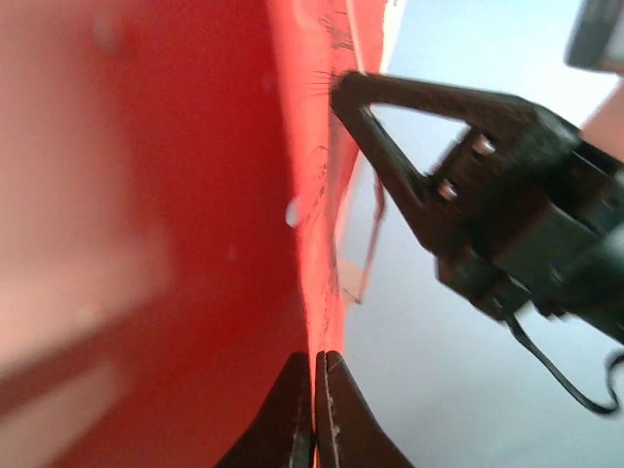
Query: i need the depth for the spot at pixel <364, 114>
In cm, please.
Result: ~16.0 cm
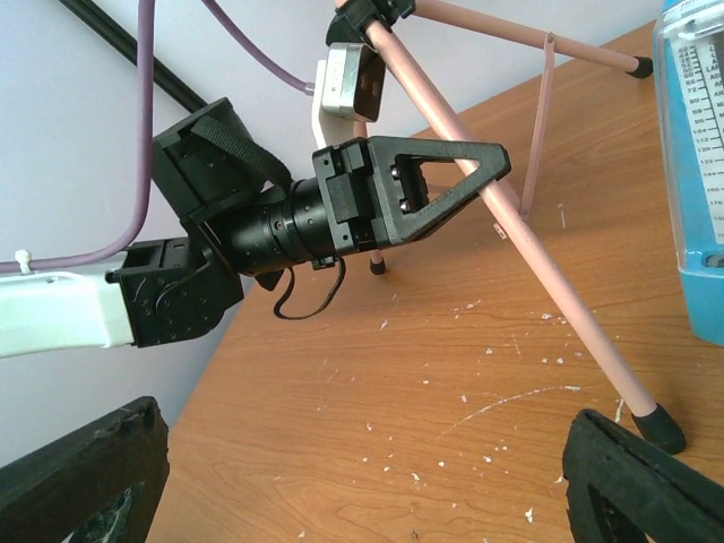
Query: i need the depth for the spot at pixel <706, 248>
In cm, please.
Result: ~23.3 cm
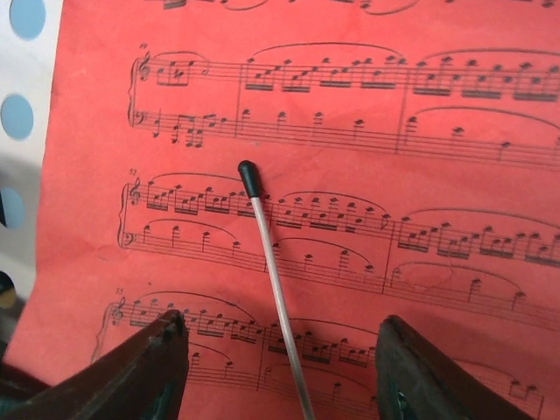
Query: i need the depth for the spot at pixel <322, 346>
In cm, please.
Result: ~12.3 cm
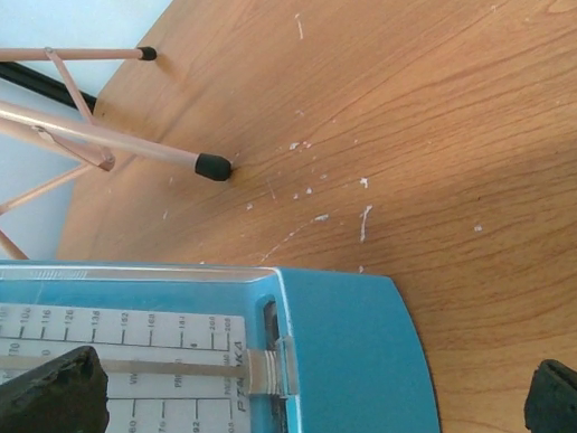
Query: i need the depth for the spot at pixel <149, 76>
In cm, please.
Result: ~64.0 cm
